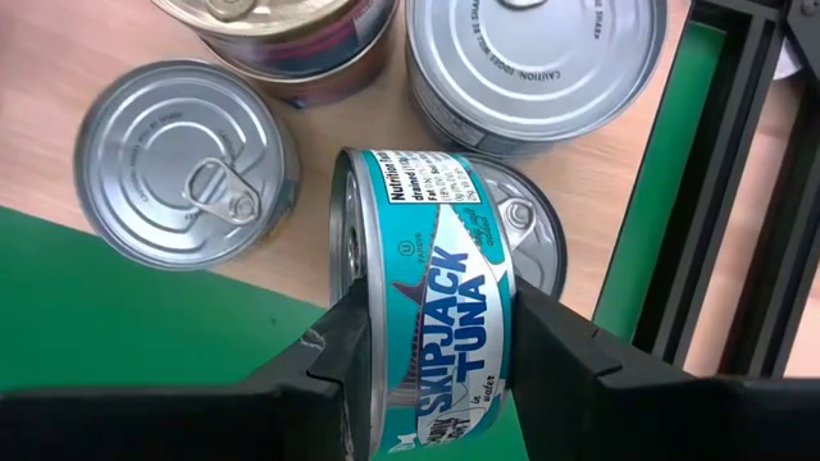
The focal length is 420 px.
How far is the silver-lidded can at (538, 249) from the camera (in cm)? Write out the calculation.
Physical span ≈ 5.9 cm
Edges: (500, 164), (559, 295)
Span in the image = sqrt((559 - 500)^2 + (295 - 164)^2) = 144 px
Distance from the camera = focal length * physical span / span in the image = 420 * 5.9 / 144 = 17.2 cm
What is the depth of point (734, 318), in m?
0.238
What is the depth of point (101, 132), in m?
0.167
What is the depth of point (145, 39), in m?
0.199
